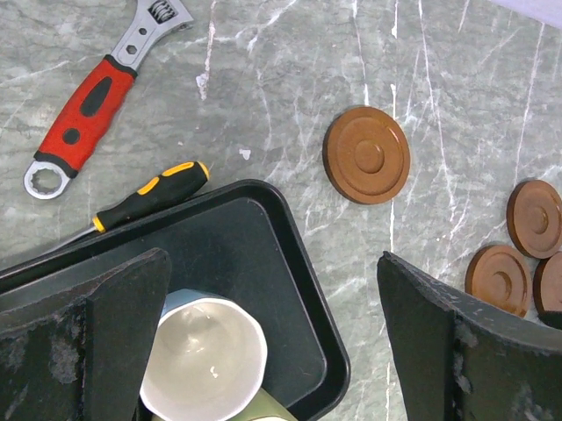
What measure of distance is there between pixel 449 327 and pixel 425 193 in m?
0.405

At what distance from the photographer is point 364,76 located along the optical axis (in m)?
0.441

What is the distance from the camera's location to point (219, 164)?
0.371 m

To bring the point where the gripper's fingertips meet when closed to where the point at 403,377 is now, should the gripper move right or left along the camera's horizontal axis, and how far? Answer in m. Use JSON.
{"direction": "right", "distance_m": 0.042}

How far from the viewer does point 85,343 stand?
0.290 ft

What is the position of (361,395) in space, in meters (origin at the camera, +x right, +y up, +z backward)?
(0.088, -0.201, -0.407)

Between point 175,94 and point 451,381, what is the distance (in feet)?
1.131

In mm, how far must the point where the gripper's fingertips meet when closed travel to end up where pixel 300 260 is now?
227

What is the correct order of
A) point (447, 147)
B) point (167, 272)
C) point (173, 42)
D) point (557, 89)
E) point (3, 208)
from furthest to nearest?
point (557, 89) → point (447, 147) → point (173, 42) → point (3, 208) → point (167, 272)

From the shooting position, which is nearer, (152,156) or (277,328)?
(152,156)

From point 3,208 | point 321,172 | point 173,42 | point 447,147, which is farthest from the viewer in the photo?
point 447,147

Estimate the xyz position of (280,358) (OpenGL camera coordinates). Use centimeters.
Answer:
(0.0, -14.8, -37.7)

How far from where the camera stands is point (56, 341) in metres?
0.077

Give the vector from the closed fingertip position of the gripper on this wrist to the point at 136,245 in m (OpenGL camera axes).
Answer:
(-0.124, -0.012, -0.188)

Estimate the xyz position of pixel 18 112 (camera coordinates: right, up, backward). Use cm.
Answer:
(-21.6, 8.1, -31.4)

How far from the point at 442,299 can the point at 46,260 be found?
0.298m

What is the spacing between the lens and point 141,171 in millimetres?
345

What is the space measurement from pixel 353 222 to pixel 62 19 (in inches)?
13.26

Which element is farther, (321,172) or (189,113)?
(321,172)

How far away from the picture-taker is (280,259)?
385 mm

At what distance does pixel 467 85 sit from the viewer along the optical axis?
501 millimetres

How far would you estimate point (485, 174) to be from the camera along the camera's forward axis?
499mm

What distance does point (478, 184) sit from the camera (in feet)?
1.619

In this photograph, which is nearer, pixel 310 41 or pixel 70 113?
pixel 70 113

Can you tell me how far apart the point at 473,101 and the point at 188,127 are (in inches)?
14.95

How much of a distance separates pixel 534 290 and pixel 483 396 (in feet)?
1.821

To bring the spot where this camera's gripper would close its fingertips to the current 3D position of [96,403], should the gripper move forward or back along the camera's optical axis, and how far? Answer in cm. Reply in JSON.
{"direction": "back", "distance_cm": 5.6}
